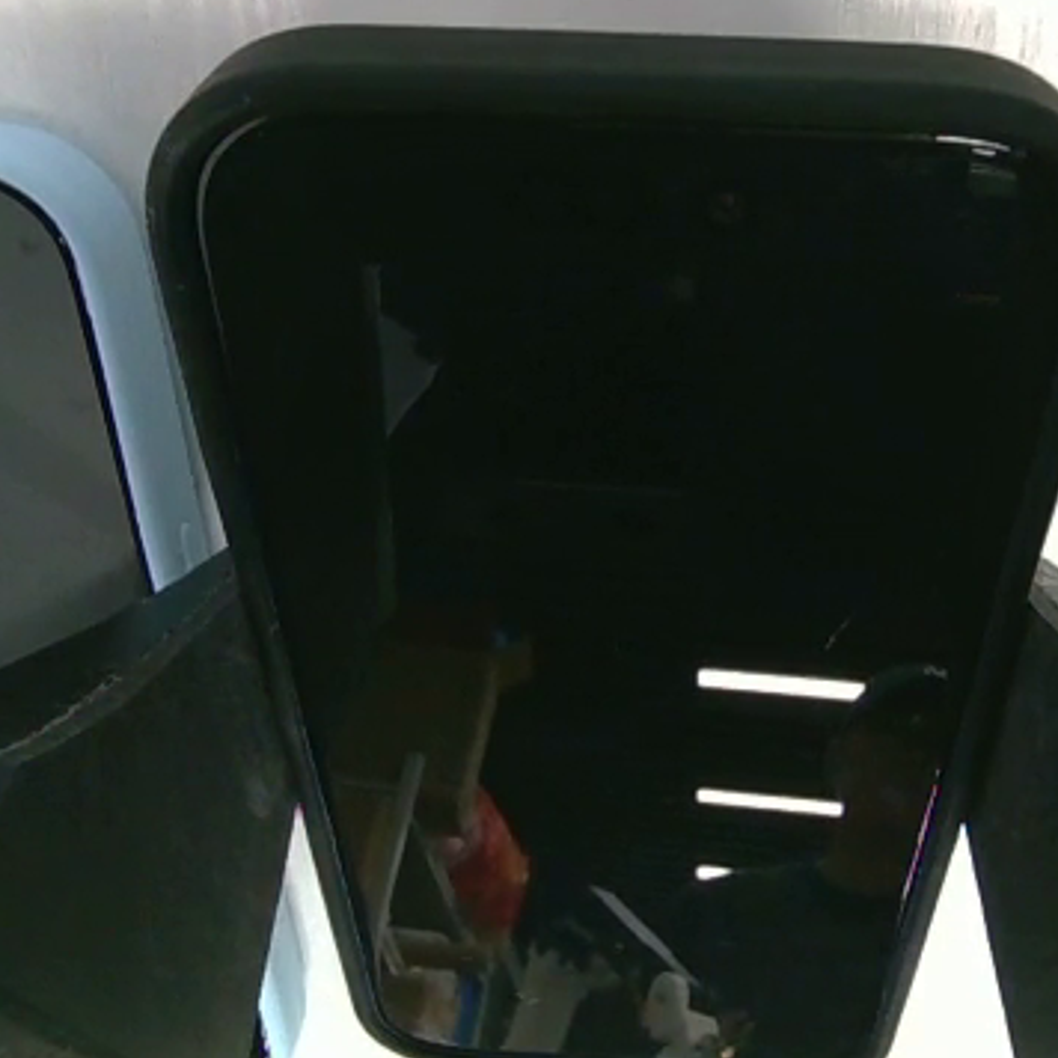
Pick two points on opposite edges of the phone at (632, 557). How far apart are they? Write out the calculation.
True size ≈ 7.6 cm
Edges: (232, 543), (1031, 572)
Size in the image = √((1031 - 232)² + (572 - 543)²) = 800 px
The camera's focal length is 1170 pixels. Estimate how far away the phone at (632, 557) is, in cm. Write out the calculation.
Distance from the camera = focal length × true size / size in the image = 1170 × 7.6 / 800 = 11.1 cm
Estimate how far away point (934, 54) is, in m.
0.097
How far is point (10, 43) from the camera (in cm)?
12.1
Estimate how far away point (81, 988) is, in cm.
7.9
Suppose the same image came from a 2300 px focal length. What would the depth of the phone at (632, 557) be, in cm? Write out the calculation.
Distance from the camera = focal length × true size / size in the image = 2300 × 7.6 / 800 = 21.9 cm
